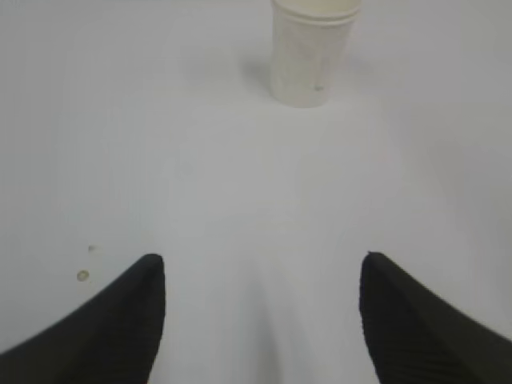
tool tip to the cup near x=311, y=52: 23 cm
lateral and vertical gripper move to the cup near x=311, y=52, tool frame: right by 4 cm, up by 5 cm
